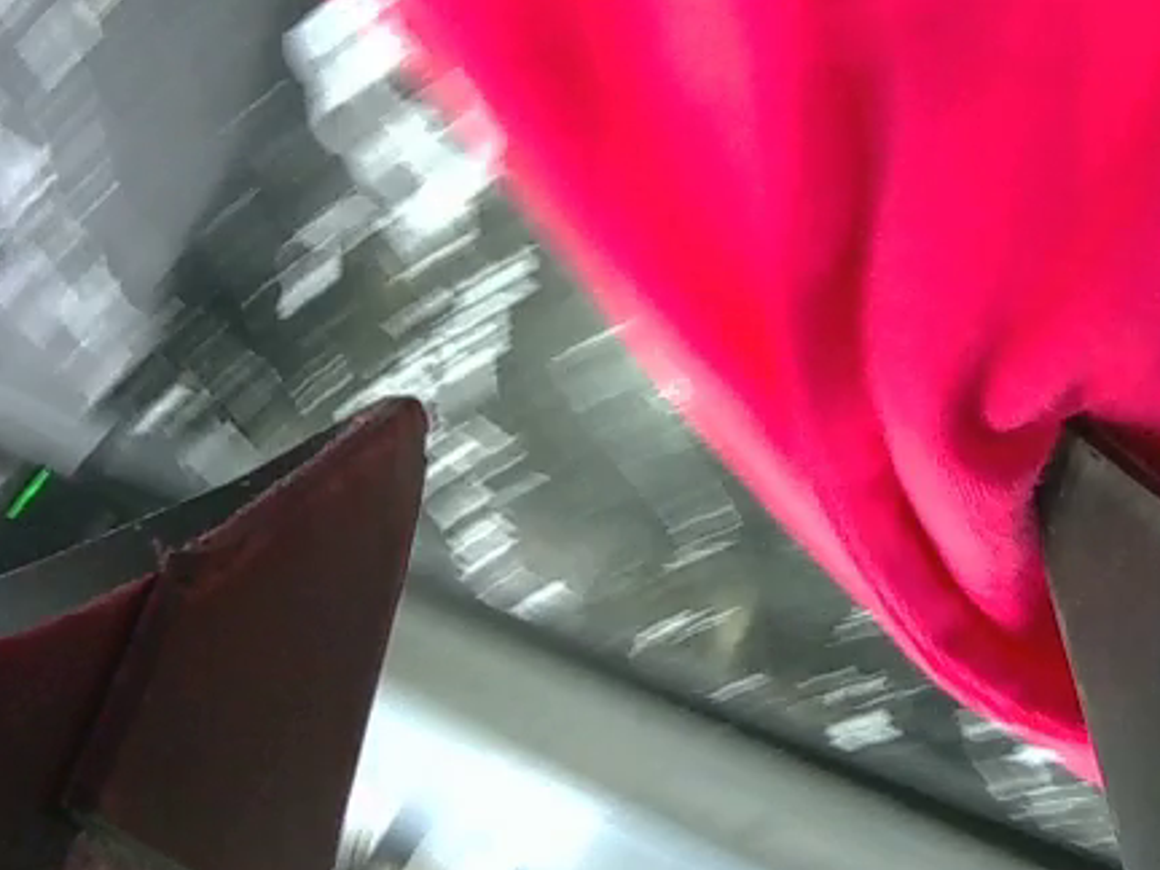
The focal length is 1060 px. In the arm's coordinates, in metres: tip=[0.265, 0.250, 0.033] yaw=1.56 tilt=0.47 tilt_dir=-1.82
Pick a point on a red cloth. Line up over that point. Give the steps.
Red cloth: pixel (1010, 30)
Where the gripper would land: (755, 365)
Error right in the image ~ 0.026 m
Error up in the image ~ 0.058 m
Image right, in the arm's axes = (cos(yaw), sin(yaw)) = (cos(1.56), sin(1.56)) = (0.011, 1.000)
Image up, in the arm's axes = (-sin(yaw), cos(yaw)) = (-1.000, 0.011)
Move = error right * image right + error up * image up = 0.026 * (0.011, 1.000) + 0.058 * (-1.000, 0.011) = (-0.058, 0.027) m
New position = tip + move = (0.265, 0.250) + (-0.058, 0.027) = (0.207, 0.277) m
Distance to move = sqrt((-0.058)**2 + 0.027**2) = 0.064 m
Lined up before the move (within 0.02 m)? 0.064 >= 0.02, so no
